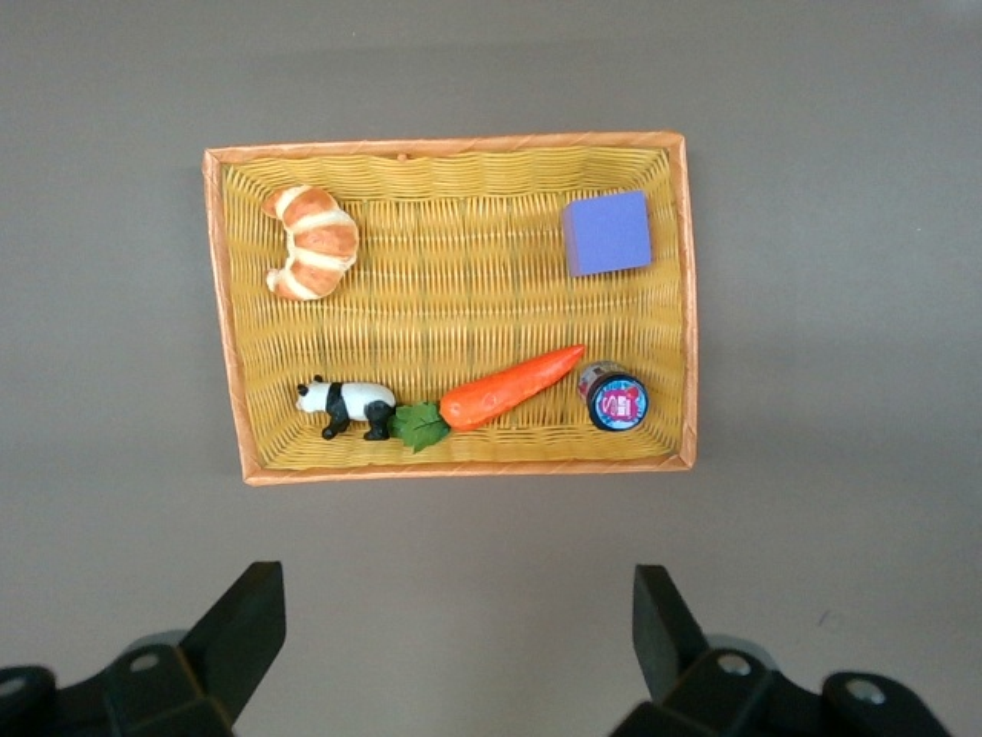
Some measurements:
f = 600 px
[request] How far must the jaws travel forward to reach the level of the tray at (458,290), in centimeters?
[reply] 39.8 cm
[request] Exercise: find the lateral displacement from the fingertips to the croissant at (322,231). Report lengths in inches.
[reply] Left: 5.3 in
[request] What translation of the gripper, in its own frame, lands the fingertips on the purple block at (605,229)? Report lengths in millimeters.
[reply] Right: 98 mm, then up: 152 mm, then forward: 333 mm
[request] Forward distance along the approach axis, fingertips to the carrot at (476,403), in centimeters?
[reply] 36.7 cm
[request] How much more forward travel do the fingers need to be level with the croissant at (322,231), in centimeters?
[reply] 34.6 cm
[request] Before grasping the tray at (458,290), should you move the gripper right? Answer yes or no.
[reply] No
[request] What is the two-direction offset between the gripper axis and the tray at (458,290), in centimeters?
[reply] Left: 2.6 cm, then up: 10.6 cm
